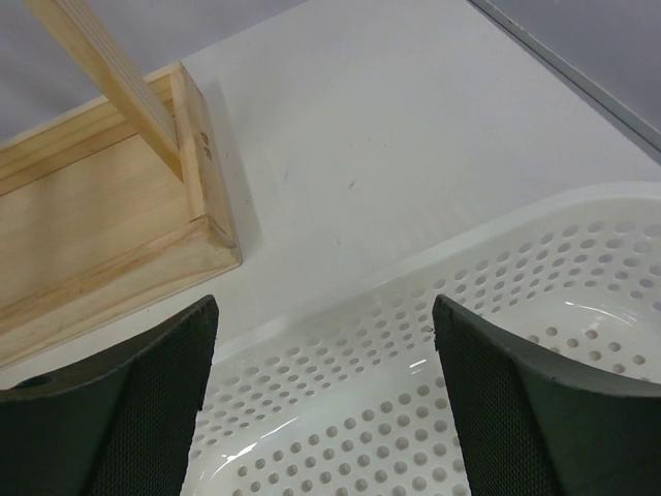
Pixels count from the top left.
How far off is point (85,348) from whoever took this picture (m)? 0.323 meters
Depth to point (580,353), please. In m, please. 0.227 meters
For point (374,393) and point (134,414), whose distance to the camera is larger? point (374,393)
Work out whether point (522,369) or point (16,241) is the more distant one. point (16,241)
How far is point (580,353) to point (133,468) (m)? 0.234 meters
